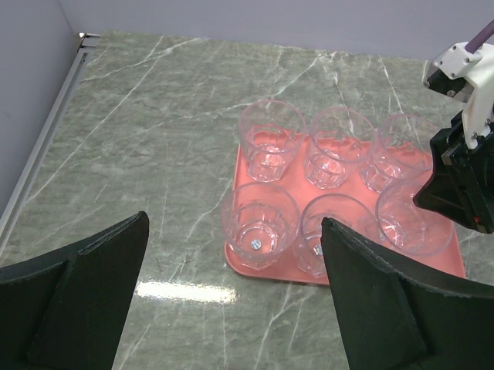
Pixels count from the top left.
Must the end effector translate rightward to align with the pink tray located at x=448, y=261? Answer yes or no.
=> yes
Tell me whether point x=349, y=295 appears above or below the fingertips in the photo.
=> below
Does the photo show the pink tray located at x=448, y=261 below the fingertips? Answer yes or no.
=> yes
